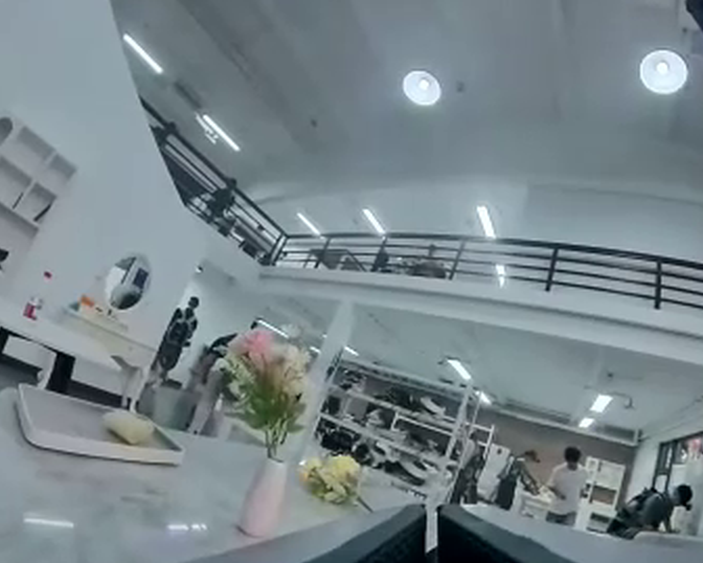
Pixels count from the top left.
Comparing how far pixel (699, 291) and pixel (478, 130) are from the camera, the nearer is pixel (699, 291).
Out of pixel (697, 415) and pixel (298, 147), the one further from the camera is pixel (298, 147).
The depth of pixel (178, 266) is 363 cm.
